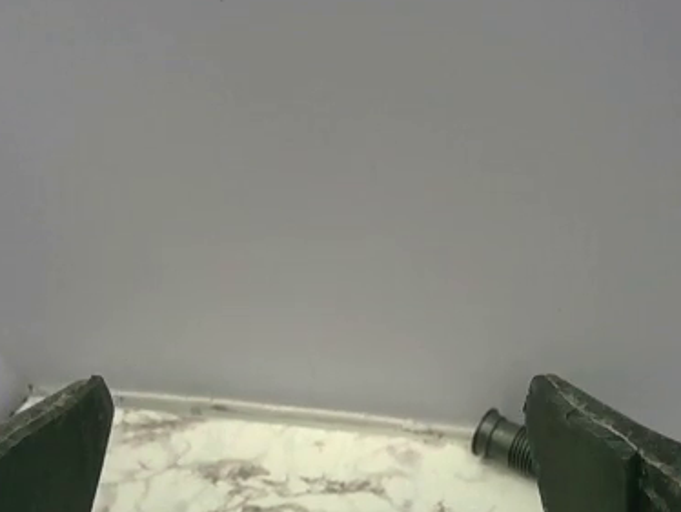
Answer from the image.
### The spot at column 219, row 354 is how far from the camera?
The spot at column 219, row 354 has a depth from the camera of 89.0 centimetres.

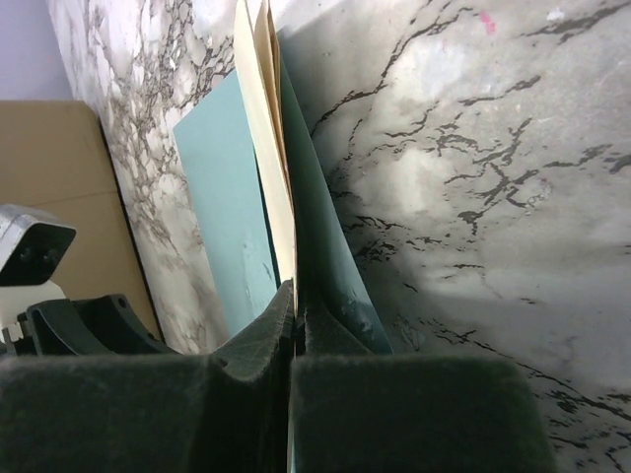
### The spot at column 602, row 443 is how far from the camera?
The spot at column 602, row 443 has a depth from the camera of 7.7 centimetres.

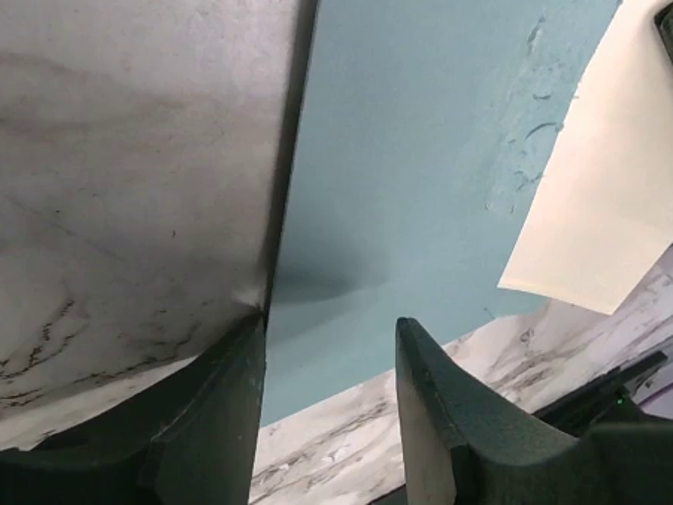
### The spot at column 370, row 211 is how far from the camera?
The spot at column 370, row 211 has a depth from the camera of 14.1 centimetres.

